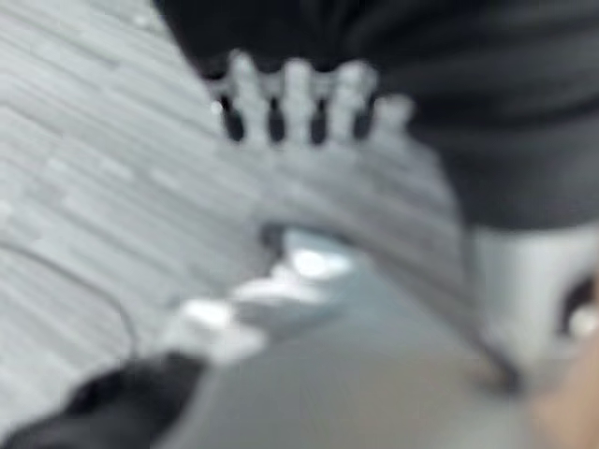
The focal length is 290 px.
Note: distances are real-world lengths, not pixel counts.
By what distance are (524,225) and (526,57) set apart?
81 mm

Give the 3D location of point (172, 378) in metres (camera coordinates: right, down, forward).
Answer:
(-0.101, 0.104, 0.224)

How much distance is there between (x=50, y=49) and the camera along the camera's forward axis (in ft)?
1.99

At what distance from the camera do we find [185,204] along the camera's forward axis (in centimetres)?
56.8

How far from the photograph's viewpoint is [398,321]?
0.24m

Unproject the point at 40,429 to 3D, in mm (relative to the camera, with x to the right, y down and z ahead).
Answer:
(-156, 111, 170)

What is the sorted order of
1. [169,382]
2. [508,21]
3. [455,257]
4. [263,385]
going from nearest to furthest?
[508,21]
[263,385]
[169,382]
[455,257]

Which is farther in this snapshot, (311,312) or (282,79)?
(311,312)

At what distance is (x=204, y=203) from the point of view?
56.7 cm

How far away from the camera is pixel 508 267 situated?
0.16m

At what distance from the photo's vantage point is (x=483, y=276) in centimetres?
17.6

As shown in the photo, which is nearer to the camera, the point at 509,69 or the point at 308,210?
the point at 509,69

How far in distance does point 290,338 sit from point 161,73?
0.62 metres

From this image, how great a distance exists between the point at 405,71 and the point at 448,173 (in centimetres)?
5.4

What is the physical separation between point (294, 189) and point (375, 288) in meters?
0.33

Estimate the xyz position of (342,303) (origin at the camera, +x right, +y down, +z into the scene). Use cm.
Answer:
(3.3, 5.7, 26.6)

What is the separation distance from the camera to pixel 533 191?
0.12 metres

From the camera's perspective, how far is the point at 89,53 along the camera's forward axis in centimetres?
60.2

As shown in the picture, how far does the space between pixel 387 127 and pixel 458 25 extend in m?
0.53

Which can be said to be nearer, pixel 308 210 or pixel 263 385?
pixel 263 385

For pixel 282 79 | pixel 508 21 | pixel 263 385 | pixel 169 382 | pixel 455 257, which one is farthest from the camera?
pixel 455 257

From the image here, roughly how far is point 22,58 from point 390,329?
887 mm

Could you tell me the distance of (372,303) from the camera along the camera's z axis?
263 mm
